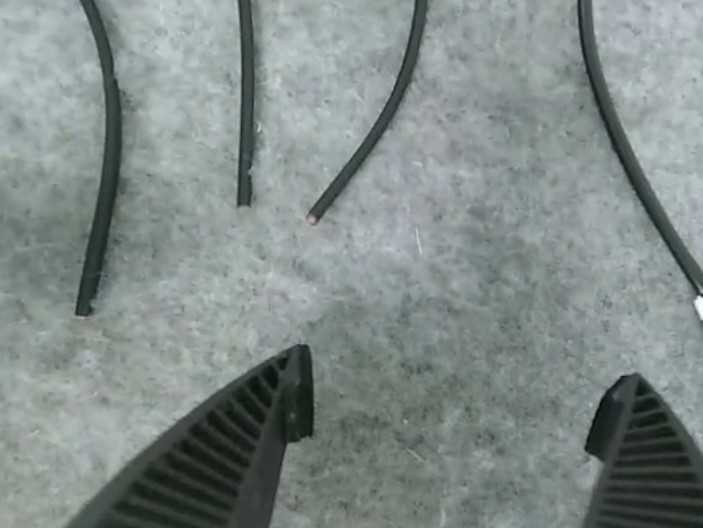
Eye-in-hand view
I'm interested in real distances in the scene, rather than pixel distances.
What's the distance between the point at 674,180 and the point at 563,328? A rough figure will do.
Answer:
6 centimeters.
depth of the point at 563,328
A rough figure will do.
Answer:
17 centimeters.
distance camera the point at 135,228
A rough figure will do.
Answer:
15 centimeters.
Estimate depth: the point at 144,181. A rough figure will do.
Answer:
15 centimeters.
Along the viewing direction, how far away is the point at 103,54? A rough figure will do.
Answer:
16 centimeters.
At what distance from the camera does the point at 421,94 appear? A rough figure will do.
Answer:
17 centimeters.
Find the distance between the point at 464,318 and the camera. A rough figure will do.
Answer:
16 centimeters.
